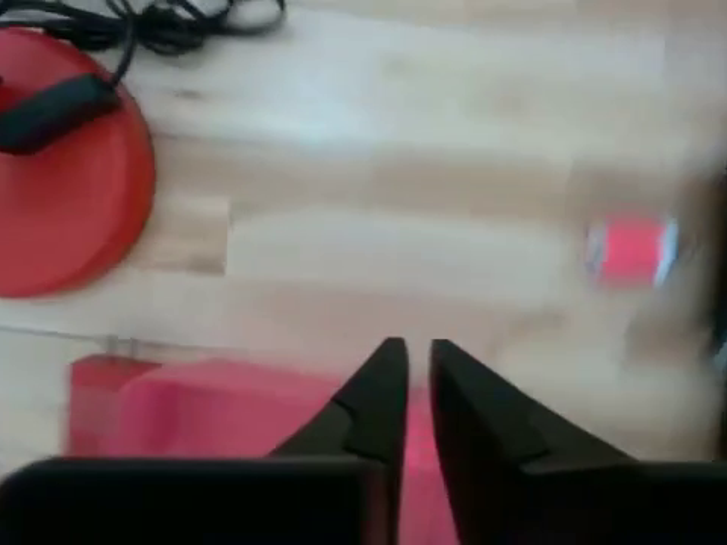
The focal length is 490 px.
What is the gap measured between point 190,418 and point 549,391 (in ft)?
0.682

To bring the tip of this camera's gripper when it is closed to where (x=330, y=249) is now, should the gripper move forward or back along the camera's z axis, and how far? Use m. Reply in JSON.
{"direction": "forward", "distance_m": 0.178}

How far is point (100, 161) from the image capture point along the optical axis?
0.264 metres

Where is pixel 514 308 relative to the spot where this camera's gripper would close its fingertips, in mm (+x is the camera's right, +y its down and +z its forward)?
(75, 2, 177)

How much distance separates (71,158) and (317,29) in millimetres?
151

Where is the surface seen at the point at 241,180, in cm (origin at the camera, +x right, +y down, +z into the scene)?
(-7.1, -5.3, 28.7)

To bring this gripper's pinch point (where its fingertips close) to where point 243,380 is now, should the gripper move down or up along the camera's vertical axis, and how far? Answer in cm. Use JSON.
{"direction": "down", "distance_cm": 4.3}

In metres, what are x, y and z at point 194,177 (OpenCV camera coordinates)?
(-0.098, -0.055, 0.287)

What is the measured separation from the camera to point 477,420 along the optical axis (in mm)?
71

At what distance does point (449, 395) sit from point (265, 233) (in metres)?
0.218

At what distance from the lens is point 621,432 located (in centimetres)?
28.8

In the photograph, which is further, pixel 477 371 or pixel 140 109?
pixel 140 109

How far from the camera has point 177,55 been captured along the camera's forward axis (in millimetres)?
281

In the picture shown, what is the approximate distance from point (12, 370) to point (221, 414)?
13.4 centimetres

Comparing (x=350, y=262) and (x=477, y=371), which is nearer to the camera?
(x=477, y=371)

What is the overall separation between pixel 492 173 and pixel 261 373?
17.8 centimetres

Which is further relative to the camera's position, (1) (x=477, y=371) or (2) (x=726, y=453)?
(2) (x=726, y=453)

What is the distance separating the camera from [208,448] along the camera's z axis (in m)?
0.274

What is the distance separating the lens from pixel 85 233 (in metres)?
0.265

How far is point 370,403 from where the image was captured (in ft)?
0.239

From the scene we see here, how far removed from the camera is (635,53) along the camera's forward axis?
0.275m

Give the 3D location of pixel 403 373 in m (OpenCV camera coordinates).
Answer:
(0.007, 0.018, 0.085)

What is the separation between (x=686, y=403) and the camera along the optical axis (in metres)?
0.285

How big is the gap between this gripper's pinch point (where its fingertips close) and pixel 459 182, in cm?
19.2

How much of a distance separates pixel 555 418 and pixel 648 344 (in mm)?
258
